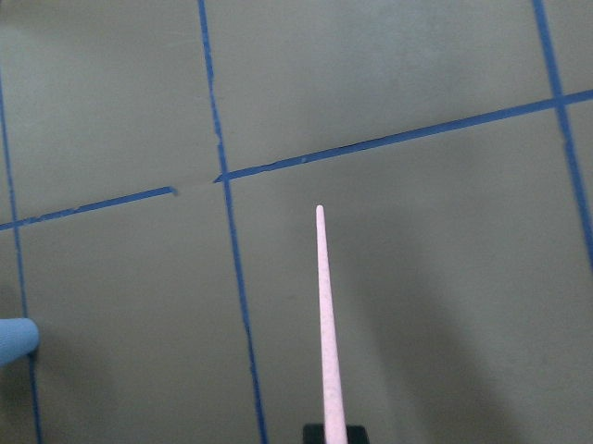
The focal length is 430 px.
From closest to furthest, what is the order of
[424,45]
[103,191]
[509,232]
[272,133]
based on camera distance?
[509,232] < [424,45] < [272,133] < [103,191]

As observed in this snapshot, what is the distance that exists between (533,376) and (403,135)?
0.300 metres

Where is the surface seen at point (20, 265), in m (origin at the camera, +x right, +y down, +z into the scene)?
(-0.449, 0.072, 0.694)

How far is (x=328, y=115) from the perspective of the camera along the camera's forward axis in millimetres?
536

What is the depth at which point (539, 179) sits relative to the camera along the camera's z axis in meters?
0.459

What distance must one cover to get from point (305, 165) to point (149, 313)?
30.8cm

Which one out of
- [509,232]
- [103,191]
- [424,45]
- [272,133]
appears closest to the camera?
[509,232]

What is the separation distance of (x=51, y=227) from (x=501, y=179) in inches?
25.47

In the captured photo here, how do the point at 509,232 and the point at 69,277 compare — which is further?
the point at 69,277

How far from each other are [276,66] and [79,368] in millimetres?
532

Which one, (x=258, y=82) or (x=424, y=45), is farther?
(x=258, y=82)

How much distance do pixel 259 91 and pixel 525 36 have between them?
317 mm

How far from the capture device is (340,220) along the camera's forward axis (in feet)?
1.730

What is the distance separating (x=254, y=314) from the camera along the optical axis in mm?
561

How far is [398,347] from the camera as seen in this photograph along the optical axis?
501mm

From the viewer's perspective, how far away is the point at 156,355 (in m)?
0.607

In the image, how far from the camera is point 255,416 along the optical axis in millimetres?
557

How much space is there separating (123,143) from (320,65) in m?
0.312

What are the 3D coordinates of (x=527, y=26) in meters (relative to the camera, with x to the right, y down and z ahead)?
(0.251, -0.213, 0.467)

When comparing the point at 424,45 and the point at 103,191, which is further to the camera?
the point at 103,191

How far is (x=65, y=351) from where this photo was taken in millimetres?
659

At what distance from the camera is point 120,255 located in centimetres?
63.0

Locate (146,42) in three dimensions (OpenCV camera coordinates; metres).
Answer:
(-0.221, -0.262, 0.626)
